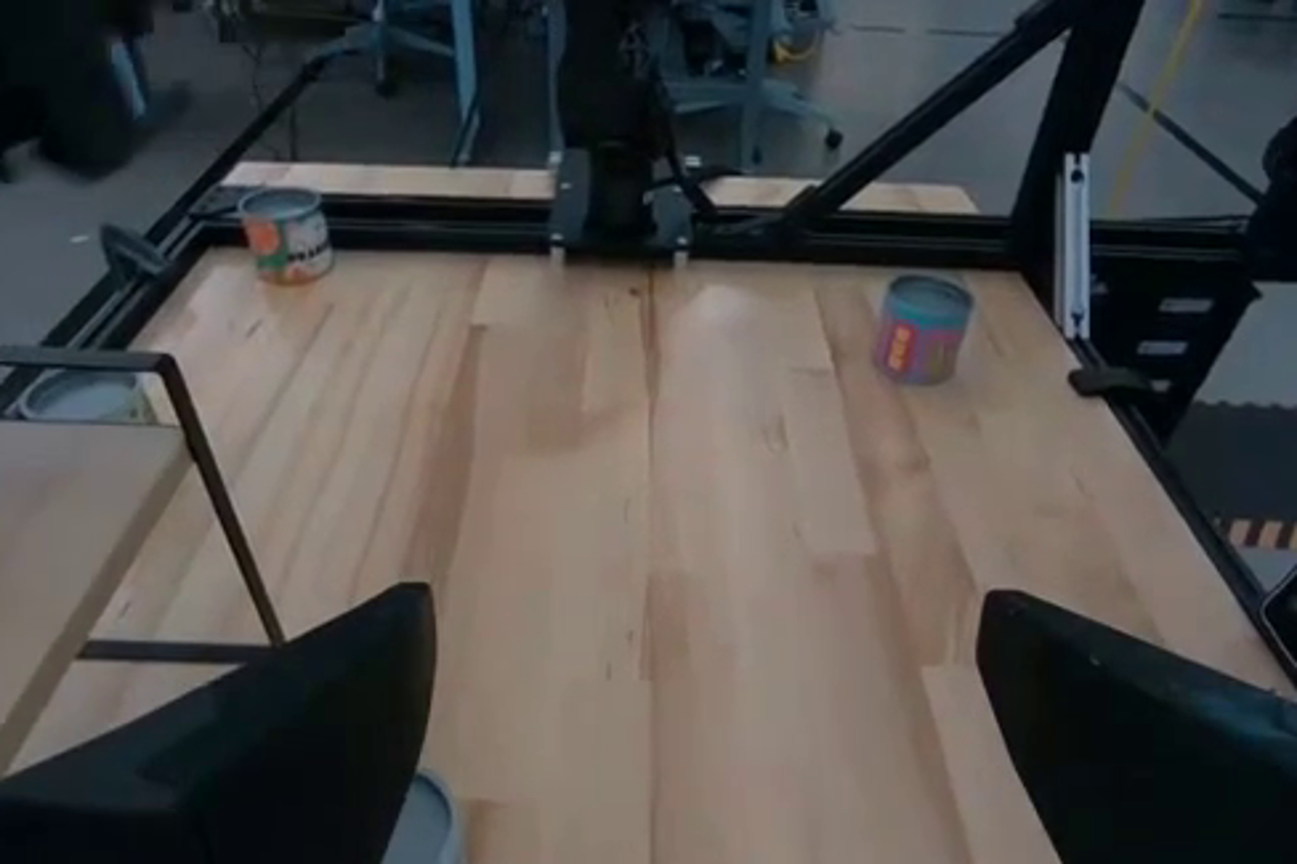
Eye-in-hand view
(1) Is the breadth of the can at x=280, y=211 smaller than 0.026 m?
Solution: no
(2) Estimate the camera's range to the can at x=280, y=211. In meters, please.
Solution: 0.689 m
